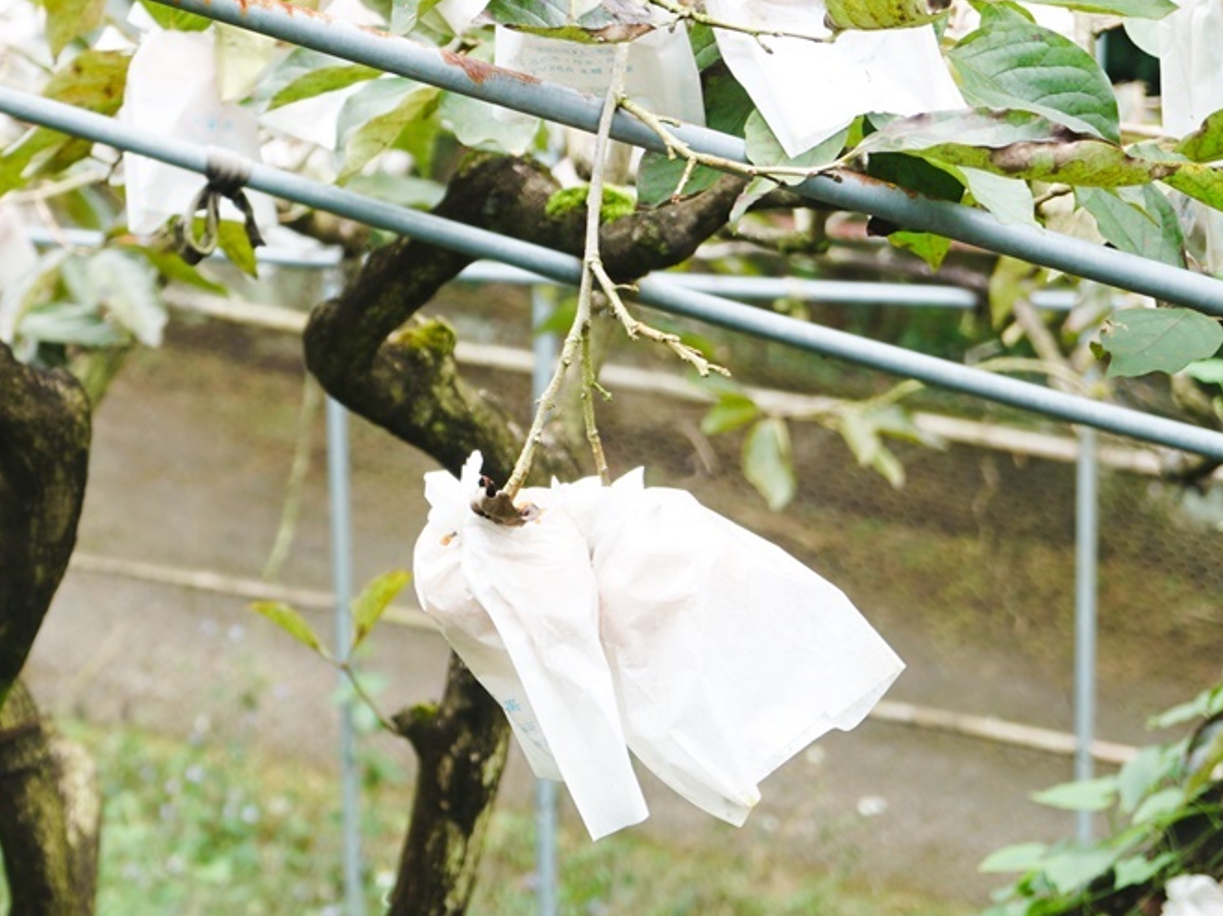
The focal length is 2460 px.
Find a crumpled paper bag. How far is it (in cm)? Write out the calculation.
Position in the image: (646, 639)
Endpoints: (420, 554), (859, 718)
Apparent size = √((859 − 420)² + (718 − 554)²) = 469 px
Real size ≈ 23.7 cm
Distance from the camera = focal length × real size / apparent size = 2460 × 23.7 / 469 = 124.3 cm
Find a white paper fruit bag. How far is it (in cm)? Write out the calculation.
Position in the image: (530, 639)
Endpoints: (448, 474), (622, 826)
Apparent size = √((622 − 448)² + (826 − 474)²) = 393 px
Real size ≈ 19.6 cm
Distance from the camera = focal length × real size / apparent size = 2460 × 19.6 / 393 = 122.7 cm
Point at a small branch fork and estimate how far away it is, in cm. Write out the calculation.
Position in the image: (585, 317)
Endpoints: (518, 520), (624, 50)
Apparent size = √((624 − 518)² + (520 − 50)²) = 482 px
Real size ≈ 24.0 cm
Distance from the camera = focal length × real size / apparent size = 2460 × 24.0 / 482 = 122.5 cm
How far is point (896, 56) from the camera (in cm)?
131.3
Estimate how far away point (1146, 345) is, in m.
1.408
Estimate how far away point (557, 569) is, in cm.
123.7
